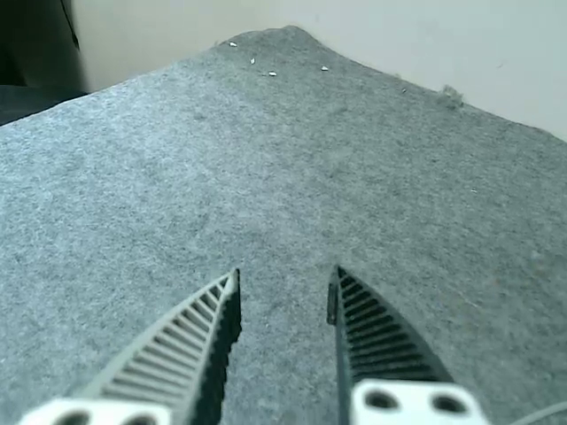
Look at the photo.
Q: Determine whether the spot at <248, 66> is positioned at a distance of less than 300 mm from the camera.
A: nope
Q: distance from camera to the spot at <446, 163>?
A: 330 mm
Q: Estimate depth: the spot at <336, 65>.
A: 421 mm
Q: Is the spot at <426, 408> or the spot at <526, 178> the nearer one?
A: the spot at <426, 408>
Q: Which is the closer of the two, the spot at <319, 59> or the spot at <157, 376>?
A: the spot at <157, 376>
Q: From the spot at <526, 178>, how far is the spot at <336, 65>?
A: 213 mm
